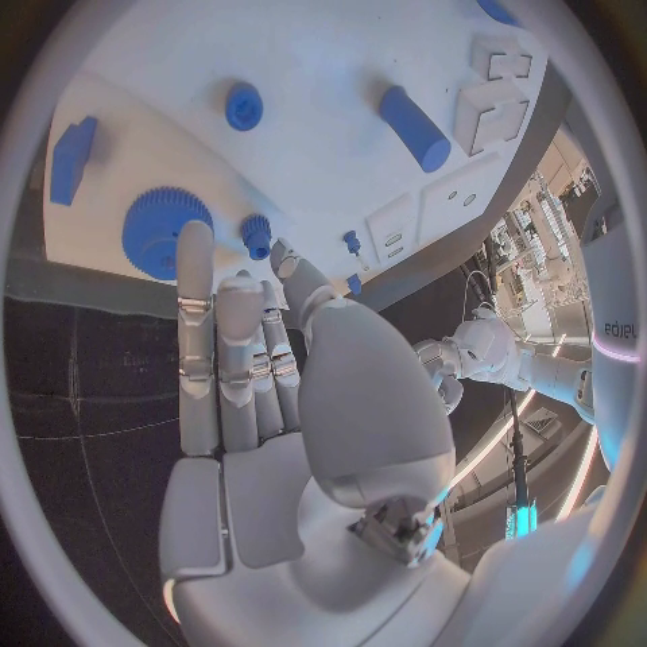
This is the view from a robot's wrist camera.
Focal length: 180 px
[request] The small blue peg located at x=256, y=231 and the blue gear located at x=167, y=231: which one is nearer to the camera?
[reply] blue gear
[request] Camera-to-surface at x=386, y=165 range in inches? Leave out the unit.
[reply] 4.4
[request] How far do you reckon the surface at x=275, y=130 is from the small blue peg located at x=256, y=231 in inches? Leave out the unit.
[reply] 2.2
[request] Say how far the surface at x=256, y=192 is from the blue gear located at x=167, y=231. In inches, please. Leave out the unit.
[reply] 2.3
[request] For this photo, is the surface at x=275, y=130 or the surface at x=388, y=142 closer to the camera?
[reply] surface at x=275, y=130
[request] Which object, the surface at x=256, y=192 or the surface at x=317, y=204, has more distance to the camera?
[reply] surface at x=317, y=204
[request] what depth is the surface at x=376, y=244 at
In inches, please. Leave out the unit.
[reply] 8.3
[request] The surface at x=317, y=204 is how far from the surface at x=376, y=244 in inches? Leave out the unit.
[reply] 4.4
